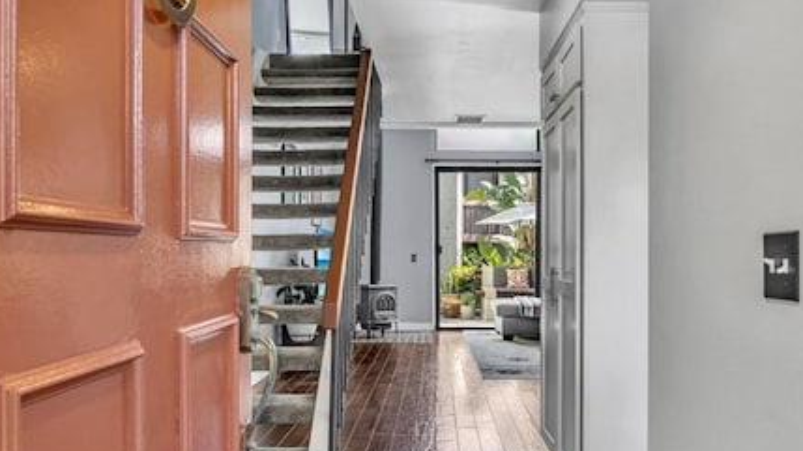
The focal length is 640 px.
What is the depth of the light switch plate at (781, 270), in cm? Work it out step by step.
Edge pixels: (781, 231), (781, 300)
Actual span ≈ 11.9 cm
Span in pixels = 300 − 231 = 69 px
Depth = focal length × actual span ÷ span in pixels = 640 × 11.9 ÷ 69 = 110.4 cm
